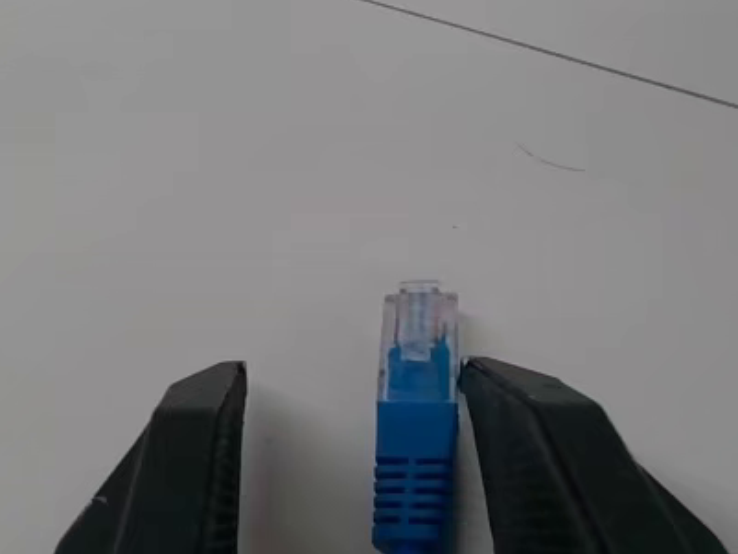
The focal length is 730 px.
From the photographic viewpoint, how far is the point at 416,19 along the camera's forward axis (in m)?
0.190

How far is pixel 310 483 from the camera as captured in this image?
10.1 centimetres

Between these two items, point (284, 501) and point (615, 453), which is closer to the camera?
point (615, 453)

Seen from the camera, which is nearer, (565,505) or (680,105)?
(565,505)

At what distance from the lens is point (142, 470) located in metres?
0.066

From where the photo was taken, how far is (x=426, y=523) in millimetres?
92

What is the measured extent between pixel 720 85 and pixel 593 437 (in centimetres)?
13.1

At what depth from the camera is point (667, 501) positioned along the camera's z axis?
67 mm

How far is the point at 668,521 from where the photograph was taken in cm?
6.4

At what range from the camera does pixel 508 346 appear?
0.391ft

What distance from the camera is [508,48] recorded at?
182 mm

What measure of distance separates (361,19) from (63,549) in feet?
0.522

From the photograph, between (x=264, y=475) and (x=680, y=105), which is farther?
(x=680, y=105)

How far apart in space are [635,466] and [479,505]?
0.034m

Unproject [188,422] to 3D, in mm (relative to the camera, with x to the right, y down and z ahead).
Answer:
(-18, 15, 72)

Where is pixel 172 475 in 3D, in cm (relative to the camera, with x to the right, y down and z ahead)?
(-1.8, 1.9, 6.5)
